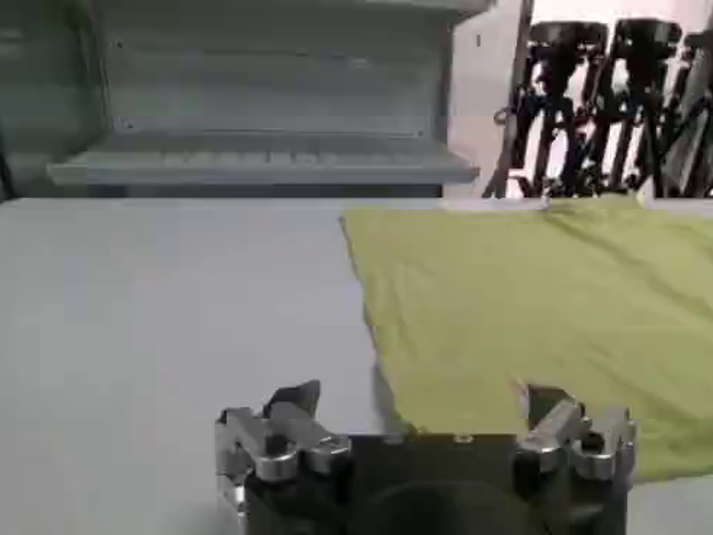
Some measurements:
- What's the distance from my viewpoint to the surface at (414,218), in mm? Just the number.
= 573
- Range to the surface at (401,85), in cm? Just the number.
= 135.2
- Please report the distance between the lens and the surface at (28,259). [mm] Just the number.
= 442
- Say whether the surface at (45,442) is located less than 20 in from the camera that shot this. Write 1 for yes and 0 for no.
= 1
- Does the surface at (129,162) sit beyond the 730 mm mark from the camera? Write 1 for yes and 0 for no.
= 1
